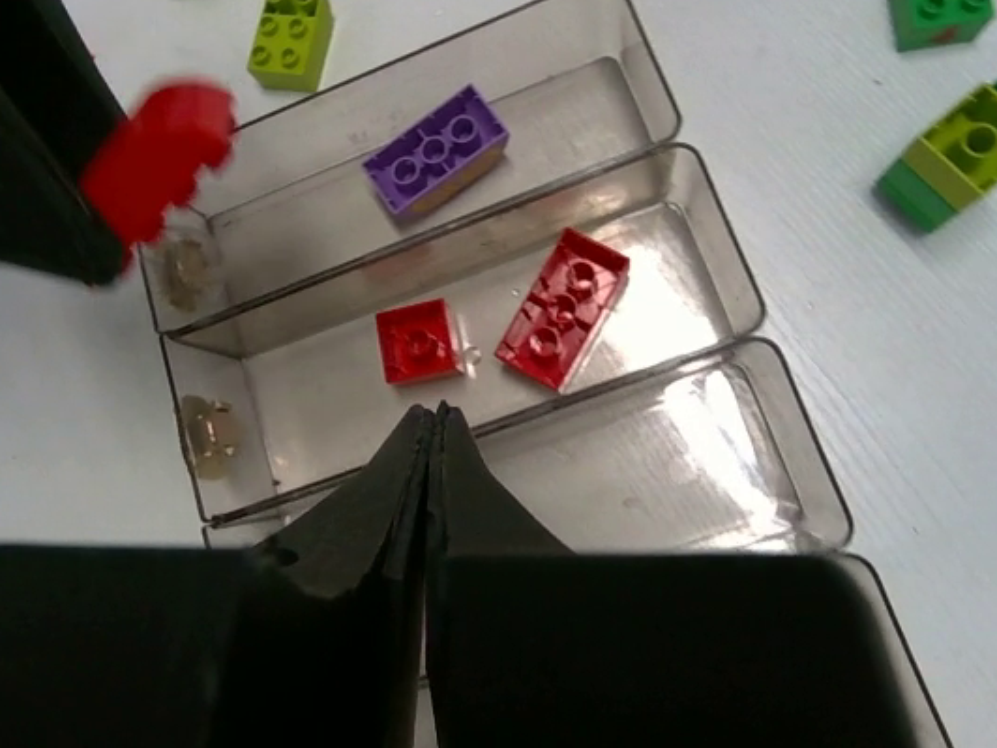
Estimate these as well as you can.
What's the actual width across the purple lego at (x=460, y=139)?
36 mm.
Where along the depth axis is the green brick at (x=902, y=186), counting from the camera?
298 mm.
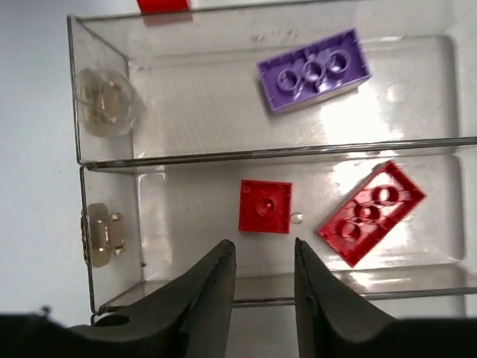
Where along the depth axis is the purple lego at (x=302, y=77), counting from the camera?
250 mm.
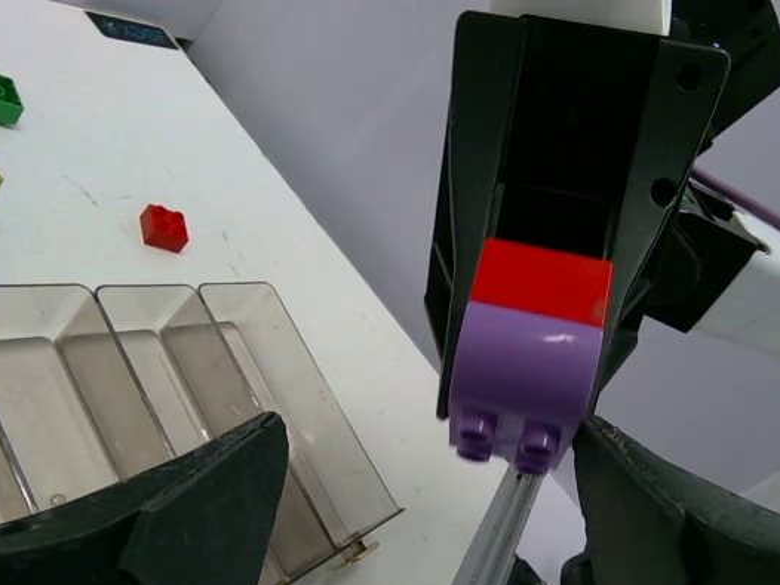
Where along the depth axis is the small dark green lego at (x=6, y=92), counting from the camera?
444 mm.
